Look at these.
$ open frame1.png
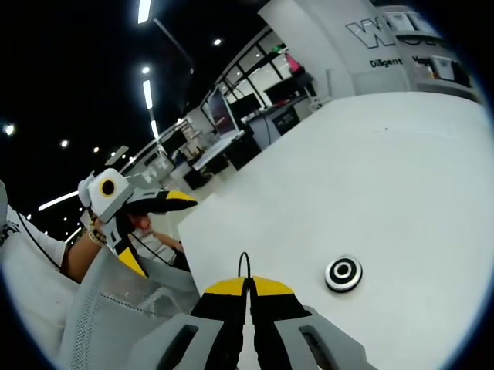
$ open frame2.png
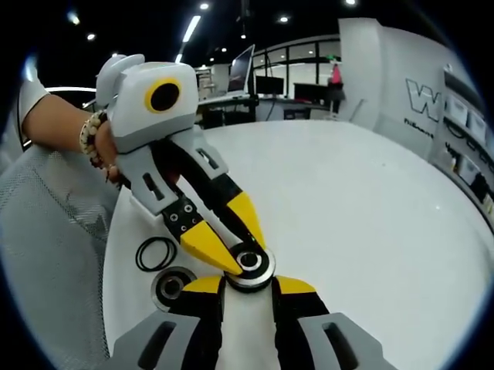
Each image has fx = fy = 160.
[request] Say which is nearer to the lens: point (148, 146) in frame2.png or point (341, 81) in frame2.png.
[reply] point (148, 146) in frame2.png
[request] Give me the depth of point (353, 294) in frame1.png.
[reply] about 12.3 cm
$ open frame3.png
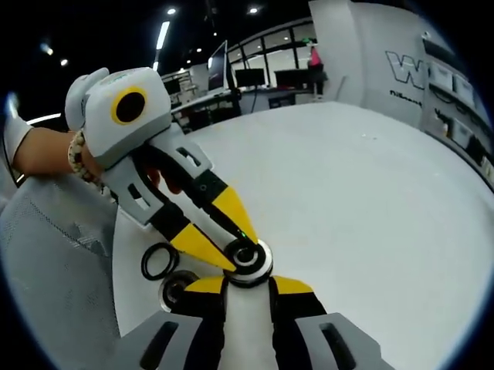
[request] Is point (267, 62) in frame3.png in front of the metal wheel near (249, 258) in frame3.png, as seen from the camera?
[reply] no
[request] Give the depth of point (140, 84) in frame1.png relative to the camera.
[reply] about 194.2 cm
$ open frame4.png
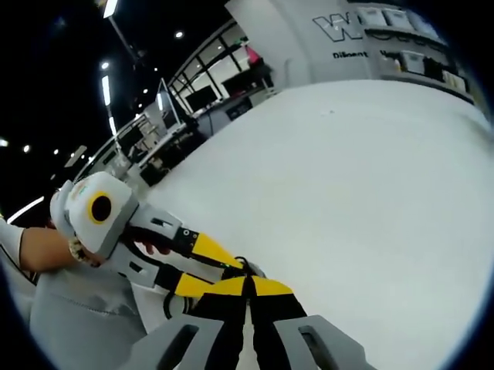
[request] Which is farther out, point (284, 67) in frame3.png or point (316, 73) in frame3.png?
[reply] point (284, 67) in frame3.png
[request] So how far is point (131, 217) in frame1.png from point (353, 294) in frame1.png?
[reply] about 33.2 cm
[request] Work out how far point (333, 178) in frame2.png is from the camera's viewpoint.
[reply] about 25.6 cm
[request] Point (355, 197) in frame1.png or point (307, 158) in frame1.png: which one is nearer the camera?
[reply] point (355, 197) in frame1.png
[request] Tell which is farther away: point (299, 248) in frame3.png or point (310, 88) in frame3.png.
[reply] point (310, 88) in frame3.png
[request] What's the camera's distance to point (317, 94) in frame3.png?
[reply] about 186.7 cm
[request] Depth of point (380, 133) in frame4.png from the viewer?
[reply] about 20.7 cm
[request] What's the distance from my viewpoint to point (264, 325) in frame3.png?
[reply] about 9.1 cm
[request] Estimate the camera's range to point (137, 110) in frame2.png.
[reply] about 7.4 cm
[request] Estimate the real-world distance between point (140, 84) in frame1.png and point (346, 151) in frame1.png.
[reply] about 336.5 cm
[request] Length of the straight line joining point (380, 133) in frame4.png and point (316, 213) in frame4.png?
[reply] about 21.6 cm
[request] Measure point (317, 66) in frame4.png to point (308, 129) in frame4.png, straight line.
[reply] about 89.6 cm
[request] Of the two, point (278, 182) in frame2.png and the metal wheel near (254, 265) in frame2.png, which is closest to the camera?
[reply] the metal wheel near (254, 265) in frame2.png
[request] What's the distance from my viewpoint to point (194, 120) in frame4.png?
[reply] about 68.2 cm
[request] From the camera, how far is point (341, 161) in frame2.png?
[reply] about 31.9 cm
